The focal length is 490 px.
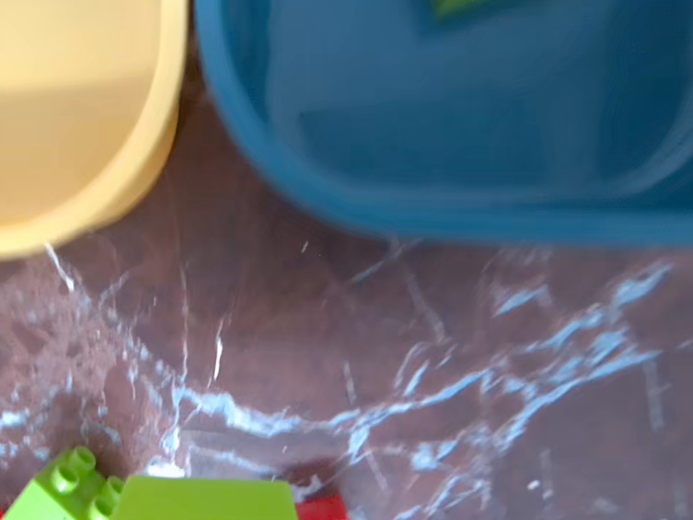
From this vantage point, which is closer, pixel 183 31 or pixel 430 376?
pixel 183 31

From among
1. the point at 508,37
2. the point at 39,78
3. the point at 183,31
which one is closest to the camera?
the point at 183,31

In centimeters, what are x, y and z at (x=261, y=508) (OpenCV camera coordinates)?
(-1.4, 3.9, 7.8)

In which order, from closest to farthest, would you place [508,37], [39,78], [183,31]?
[183,31]
[39,78]
[508,37]

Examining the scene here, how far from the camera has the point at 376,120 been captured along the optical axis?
0.18 metres

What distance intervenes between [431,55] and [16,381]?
0.602ft

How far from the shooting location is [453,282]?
7.28 inches

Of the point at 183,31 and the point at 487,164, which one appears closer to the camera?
the point at 183,31

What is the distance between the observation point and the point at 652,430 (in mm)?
194

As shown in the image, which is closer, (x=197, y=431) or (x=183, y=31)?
(x=183, y=31)

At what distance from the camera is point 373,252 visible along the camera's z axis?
0.593 ft

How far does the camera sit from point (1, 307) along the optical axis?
6.22 inches

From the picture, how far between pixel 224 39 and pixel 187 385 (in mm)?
112

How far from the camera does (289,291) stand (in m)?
0.18

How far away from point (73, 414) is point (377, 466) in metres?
0.11

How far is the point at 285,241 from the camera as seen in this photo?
0.18 meters

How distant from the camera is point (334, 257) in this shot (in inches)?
7.03

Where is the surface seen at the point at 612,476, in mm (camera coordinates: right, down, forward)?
(84, 69, 192)

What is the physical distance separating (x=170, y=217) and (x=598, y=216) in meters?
0.12

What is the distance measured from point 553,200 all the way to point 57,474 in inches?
7.10

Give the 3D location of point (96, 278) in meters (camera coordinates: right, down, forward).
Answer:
(-0.092, 0.006, 0.164)

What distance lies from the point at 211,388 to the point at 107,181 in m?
0.09

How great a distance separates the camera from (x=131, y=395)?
0.544 ft
